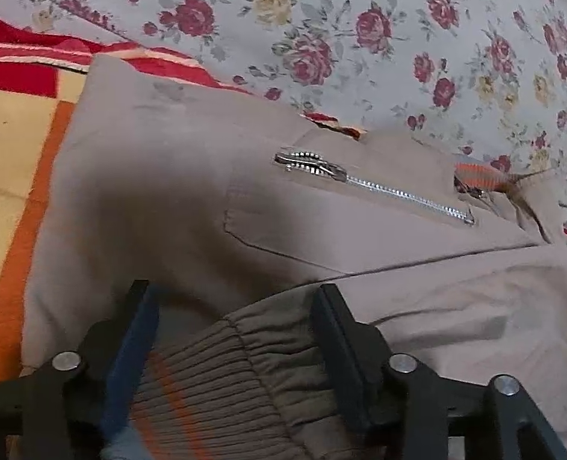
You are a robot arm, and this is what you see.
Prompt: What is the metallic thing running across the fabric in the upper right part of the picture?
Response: A silver zipper

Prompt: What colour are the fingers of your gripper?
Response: The fingers of your gripper are black.

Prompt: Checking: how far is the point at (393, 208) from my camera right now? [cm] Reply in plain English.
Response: About 15.4 cm from the camera.

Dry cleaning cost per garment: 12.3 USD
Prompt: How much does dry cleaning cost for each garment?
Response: Dry cleaning costs 12.3 USD per garment.

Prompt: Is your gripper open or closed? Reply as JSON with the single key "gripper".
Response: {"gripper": "open"}

